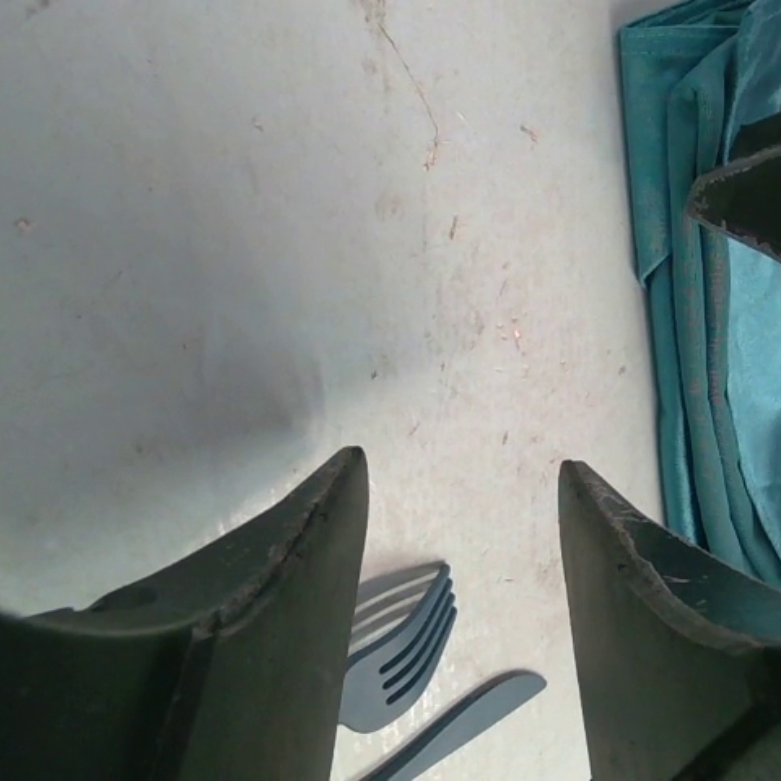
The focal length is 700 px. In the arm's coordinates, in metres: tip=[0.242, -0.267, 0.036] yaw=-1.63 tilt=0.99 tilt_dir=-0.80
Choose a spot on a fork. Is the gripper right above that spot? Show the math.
Fork: pixel (392, 663)
Going straight down, the gripper lands at: (376, 448)
Offset right in the picture ~ 0.001 m
Offset up in the picture ~ -0.058 m
Picture right, in the arm's axes = (cos(yaw), sin(yaw)) = (cos(-1.63), sin(-1.63)) = (-0.059, -0.998)
Picture up, in the arm's axes = (-sin(yaw), cos(yaw)) = (0.998, -0.059)
Move = offset right * picture right + offset up * picture up = 0.001 * (-0.059, -0.998) + (-0.058) * (0.998, -0.059) = (-0.058, 0.002) m
New position = tip + move = (0.242, -0.267) + (-0.058, 0.002) = (0.184, -0.265) m
Length of the move = sqrt((-0.058)**2 + 0.002**2) = 0.058 m
Lined up (within 0.02 m)? 0.058 >= 0.02, so no
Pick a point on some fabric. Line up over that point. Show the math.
Fabric: pixel (703, 52)
Going straight down, the gripper lands at: (376, 448)
Offset right in the picture ~ 0.117 m
Offset up in the picture ~ 0.106 m
Picture right, in the arm's axes = (cos(yaw), sin(yaw)) = (cos(-1.63), sin(-1.63)) = (-0.059, -0.998)
Picture up, in the arm's axes = (-sin(yaw), cos(yaw)) = (0.998, -0.059)
Move = offset right * picture right + offset up * picture up = 0.117 * (-0.059, -0.998) + 0.106 * (0.998, -0.059) = (0.099, -0.123) m
New position = tip + move = (0.242, -0.267) + (0.099, -0.123) = (0.341, -0.390) m
Length of the move = sqrt(0.099**2 + (-0.123)**2) = 0.158 m
Lined up before the move (within 0.02 m)? 0.158 >= 0.02, so no
